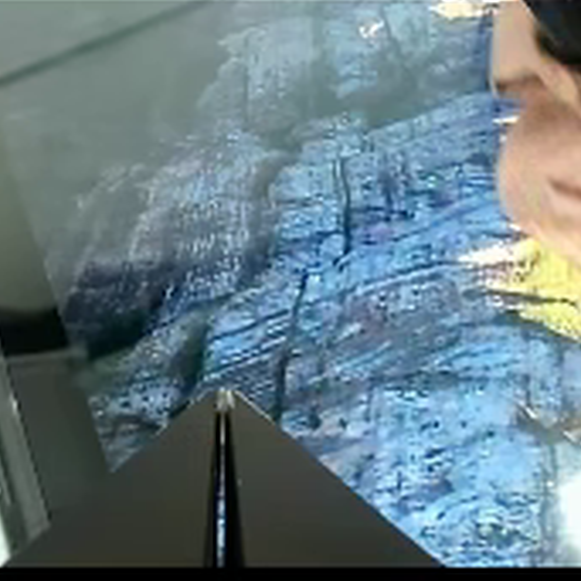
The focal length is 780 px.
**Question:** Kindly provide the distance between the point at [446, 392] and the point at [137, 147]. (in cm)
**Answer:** 23.5 centimeters

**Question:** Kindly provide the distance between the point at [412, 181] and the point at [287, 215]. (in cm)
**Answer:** 8.2 centimeters

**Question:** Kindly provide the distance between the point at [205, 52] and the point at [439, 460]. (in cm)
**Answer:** 29.4 centimeters

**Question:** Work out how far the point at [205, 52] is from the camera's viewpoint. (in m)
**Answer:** 0.511 meters

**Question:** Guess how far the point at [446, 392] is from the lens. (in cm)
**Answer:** 44.6 centimeters

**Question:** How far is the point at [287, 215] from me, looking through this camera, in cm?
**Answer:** 47.7 centimeters

